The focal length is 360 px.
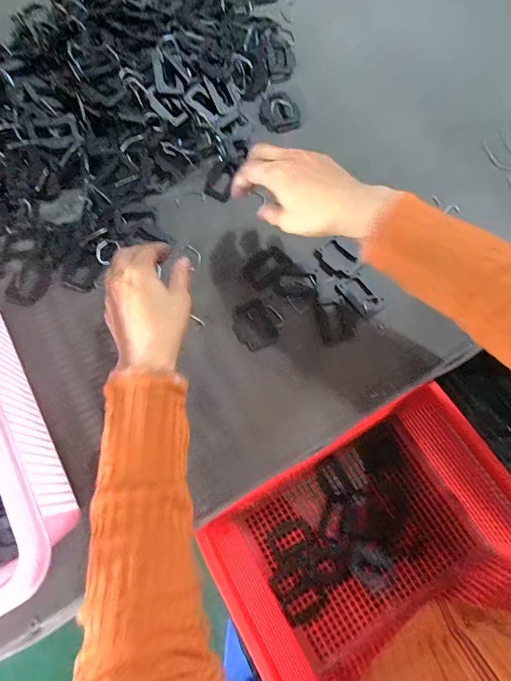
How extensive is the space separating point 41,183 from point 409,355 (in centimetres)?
46.5

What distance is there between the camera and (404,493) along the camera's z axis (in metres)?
0.459

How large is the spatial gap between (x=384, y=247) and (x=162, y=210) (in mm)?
270

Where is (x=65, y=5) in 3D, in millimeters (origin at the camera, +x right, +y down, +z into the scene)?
(-254, -447, 482)

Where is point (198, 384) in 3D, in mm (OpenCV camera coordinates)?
(-58, 45, 369)

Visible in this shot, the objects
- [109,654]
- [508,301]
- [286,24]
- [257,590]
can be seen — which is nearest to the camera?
[109,654]

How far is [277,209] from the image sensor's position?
332mm

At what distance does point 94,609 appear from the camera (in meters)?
0.228

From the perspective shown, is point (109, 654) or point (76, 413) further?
point (76, 413)

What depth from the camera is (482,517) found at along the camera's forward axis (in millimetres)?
427

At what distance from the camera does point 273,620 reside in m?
0.398

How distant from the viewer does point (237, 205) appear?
42.8 centimetres

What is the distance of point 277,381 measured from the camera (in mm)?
370

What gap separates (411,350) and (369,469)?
0.181m

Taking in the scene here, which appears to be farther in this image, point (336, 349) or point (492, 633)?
point (336, 349)

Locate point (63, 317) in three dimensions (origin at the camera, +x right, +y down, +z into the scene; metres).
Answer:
(-0.209, -0.025, 0.394)

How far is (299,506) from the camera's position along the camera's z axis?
460mm

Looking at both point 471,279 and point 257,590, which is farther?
point 257,590

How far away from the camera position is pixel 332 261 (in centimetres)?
40.4

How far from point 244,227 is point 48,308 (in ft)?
0.775

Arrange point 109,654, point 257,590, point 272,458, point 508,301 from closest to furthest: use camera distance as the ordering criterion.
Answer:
point 109,654 → point 508,301 → point 272,458 → point 257,590

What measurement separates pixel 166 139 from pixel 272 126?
5.29 inches

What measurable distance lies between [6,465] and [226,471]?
18.0cm
